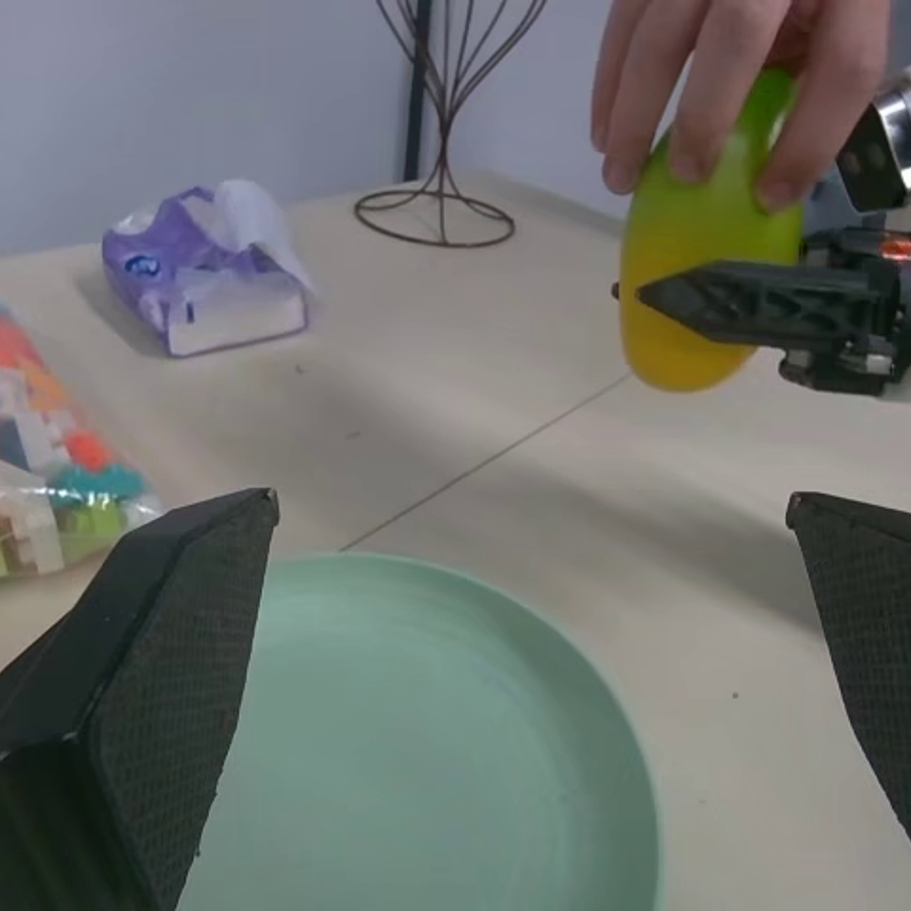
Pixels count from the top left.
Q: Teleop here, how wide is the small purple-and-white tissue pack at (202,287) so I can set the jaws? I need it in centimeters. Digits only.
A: 10.4
